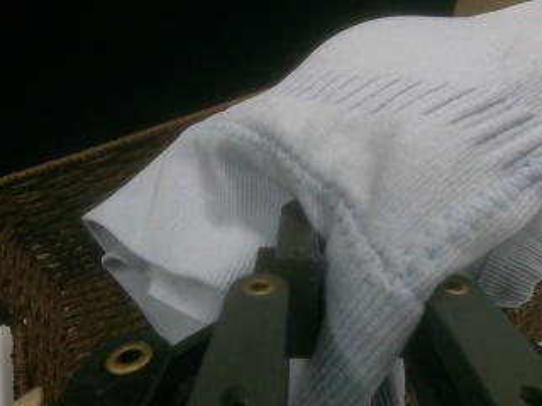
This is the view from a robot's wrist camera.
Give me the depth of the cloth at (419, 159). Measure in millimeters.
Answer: around 76 millimeters
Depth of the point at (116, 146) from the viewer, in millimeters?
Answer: around 296 millimeters
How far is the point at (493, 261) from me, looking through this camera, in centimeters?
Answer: around 10.4 centimeters
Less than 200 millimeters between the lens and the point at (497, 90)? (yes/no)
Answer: yes
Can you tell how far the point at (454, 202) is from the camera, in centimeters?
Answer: around 7.0 centimeters
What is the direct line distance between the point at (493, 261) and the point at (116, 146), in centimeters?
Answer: around 27.4 centimeters
